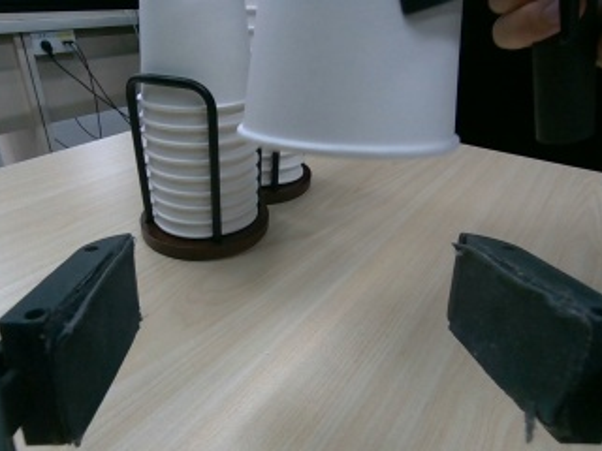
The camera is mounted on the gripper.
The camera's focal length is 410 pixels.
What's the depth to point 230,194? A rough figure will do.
28 cm
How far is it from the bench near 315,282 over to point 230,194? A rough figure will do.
9 cm
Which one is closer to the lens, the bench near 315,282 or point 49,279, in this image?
Point 49,279
